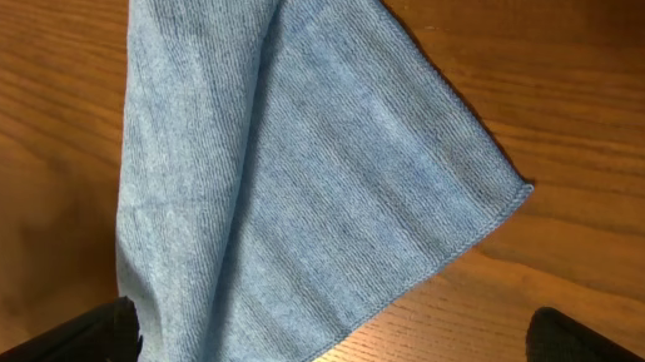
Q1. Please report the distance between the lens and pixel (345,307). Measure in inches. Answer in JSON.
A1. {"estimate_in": 9.2}

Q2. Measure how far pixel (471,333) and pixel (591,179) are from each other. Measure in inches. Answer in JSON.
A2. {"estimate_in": 3.9}

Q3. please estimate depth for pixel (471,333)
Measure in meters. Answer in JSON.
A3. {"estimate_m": 0.213}

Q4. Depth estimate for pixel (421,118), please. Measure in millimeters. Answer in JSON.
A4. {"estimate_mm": 210}

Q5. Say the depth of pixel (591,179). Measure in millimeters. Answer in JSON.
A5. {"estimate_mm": 189}

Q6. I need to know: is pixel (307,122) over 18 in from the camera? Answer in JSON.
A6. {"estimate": false}

